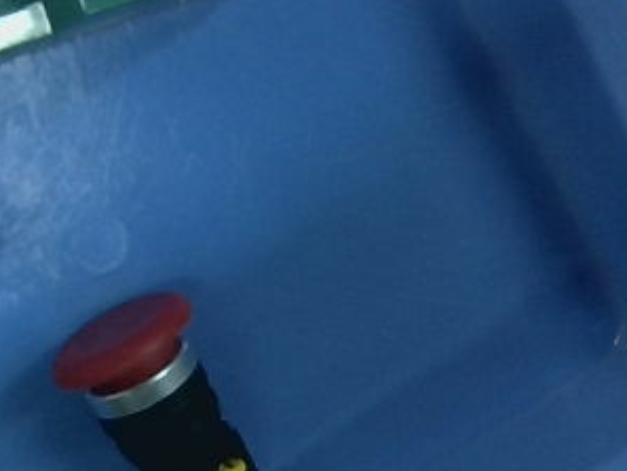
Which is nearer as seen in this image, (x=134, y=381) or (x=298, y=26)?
(x=134, y=381)

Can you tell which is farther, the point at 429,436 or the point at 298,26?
the point at 429,436

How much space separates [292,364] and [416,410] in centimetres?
3.9

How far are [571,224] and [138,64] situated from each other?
0.126 meters

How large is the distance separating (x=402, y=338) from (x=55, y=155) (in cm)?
10.7

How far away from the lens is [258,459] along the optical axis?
0.896 ft

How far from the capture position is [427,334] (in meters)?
0.278

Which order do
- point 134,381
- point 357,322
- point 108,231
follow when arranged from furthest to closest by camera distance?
point 357,322, point 108,231, point 134,381

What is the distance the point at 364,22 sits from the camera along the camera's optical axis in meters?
0.259

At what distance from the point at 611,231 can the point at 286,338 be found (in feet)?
0.301

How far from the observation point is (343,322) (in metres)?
0.272

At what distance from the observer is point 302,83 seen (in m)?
0.257

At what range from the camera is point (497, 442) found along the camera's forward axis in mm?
284

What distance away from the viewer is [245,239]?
0.261 m

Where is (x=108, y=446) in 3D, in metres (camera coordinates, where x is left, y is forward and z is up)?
(0.056, 0.262, -0.058)

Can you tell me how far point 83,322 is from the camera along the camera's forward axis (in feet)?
0.834

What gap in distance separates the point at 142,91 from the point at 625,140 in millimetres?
121

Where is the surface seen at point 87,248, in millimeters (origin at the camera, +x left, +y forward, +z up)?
(59, 251, -3)

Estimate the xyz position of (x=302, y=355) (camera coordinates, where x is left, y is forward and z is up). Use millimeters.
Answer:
(3, 271, -33)

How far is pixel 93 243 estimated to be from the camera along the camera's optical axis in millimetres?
251

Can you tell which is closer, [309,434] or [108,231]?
[108,231]

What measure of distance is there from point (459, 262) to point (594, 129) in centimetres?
4.8

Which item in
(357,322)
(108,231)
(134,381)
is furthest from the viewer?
(357,322)
